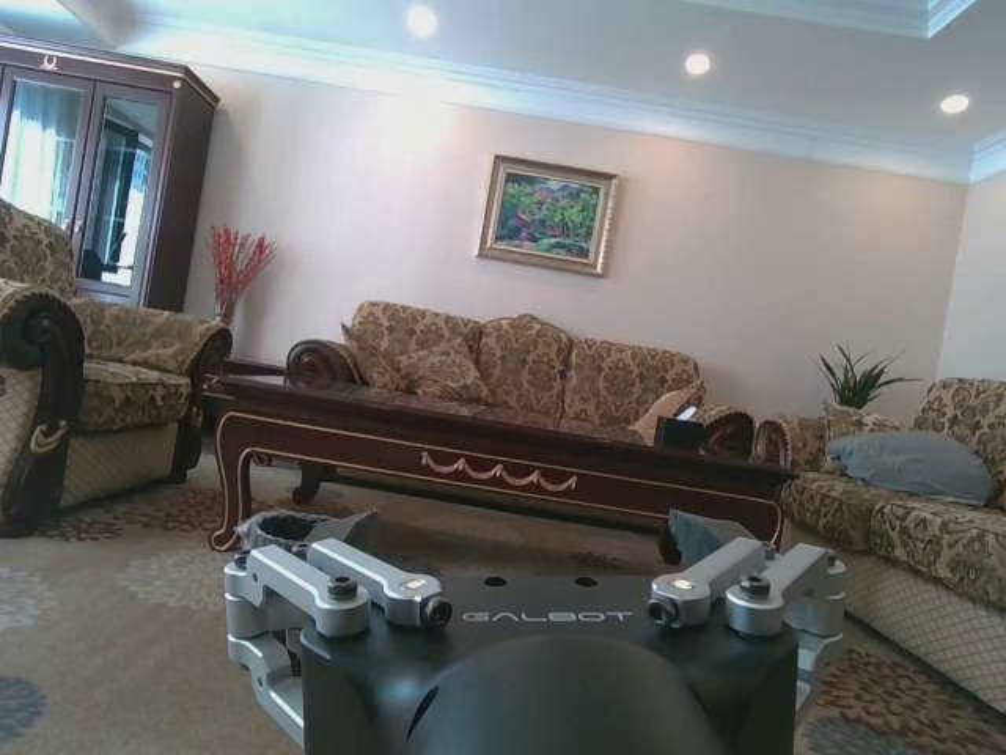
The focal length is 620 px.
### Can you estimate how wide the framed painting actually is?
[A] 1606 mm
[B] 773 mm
[B] 773 mm

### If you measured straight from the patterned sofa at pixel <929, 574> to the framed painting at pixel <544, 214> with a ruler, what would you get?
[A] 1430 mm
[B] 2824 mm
[B] 2824 mm

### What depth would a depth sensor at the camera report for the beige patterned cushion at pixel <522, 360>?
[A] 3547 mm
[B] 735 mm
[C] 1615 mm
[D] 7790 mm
[A] 3547 mm

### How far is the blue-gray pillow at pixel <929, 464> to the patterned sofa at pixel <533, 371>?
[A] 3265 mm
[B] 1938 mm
[B] 1938 mm

